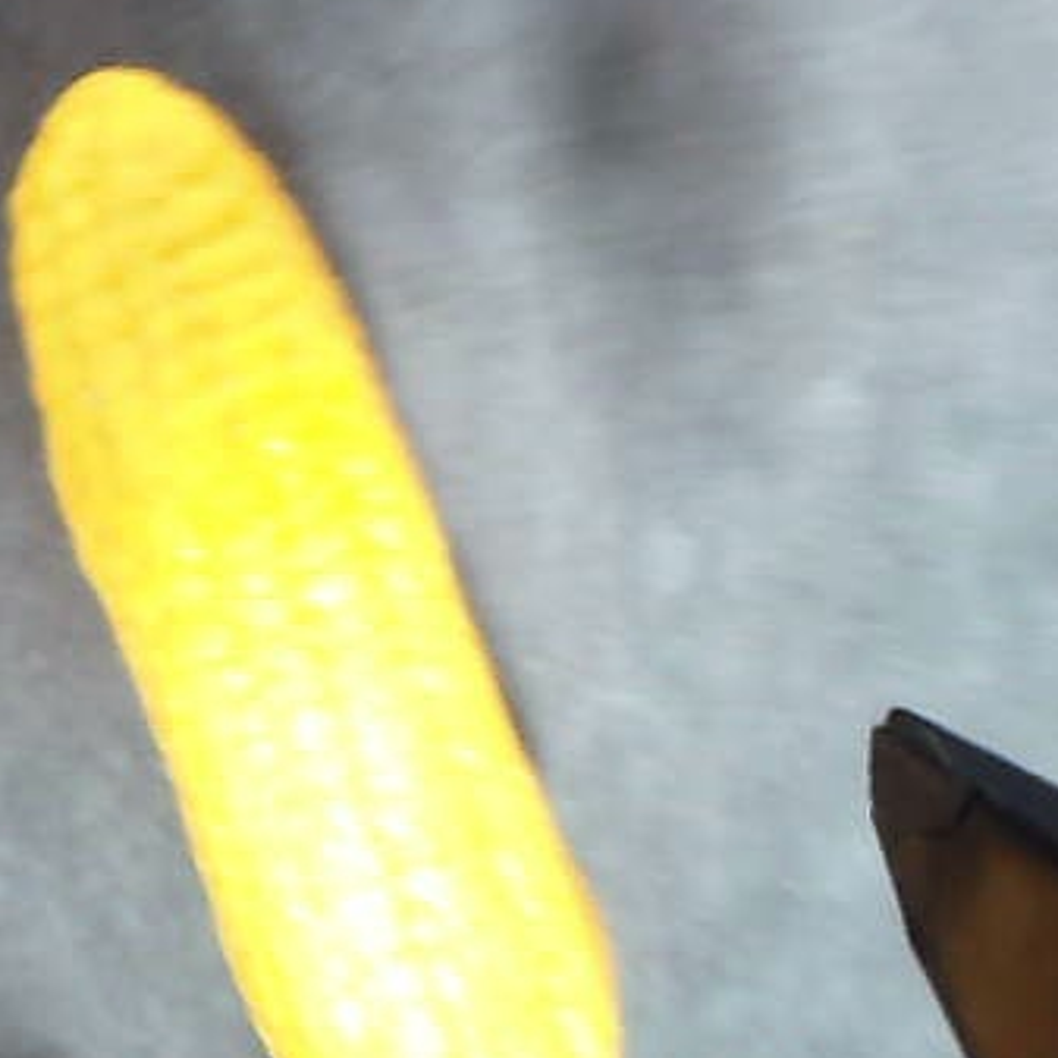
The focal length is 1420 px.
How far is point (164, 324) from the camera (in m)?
0.152
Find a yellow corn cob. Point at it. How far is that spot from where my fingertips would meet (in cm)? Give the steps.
Where the fingertips would meet: at (396, 764), depth ~ 13.3 cm
Yellow corn cob: at (412, 930), depth ~ 15.7 cm
Forward = object depth - fingertip depth = 15.7 - 13.3 = 2.4 cm
Right of the fingertips ~ 0.2 cm
Down from the fingertips ~ 2.3 cm
Distance = sqrt(forward**2 + right**2 + down**2) = sqrt(2.4**2 + 0.2**2 + 2.3**2) = 3.3 cm
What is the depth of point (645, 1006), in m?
0.211
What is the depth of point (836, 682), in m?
0.215
